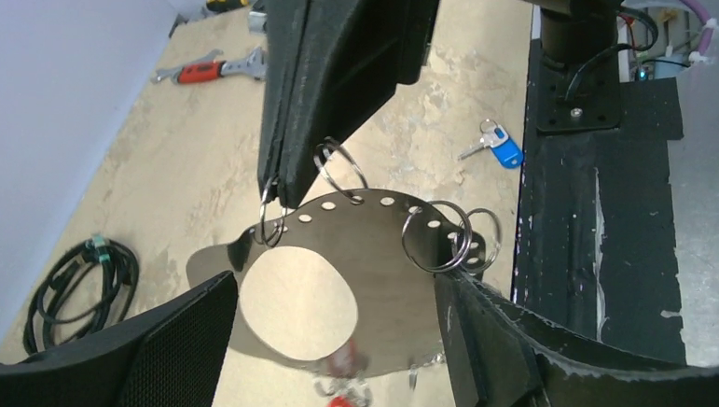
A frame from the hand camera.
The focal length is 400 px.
- How far into the scene is the spot at (242, 211), counting from the camera?
- About 505 mm.
- Looking at this photo, is the spot at (206, 329) or the spot at (644, 125) farther from where the picture was taken?
- The spot at (644, 125).
- I want to know how far the spot at (647, 382) is from the camera.
- About 44 mm.
- dist the spot at (103, 227) to the spot at (592, 136)?
- About 669 mm.
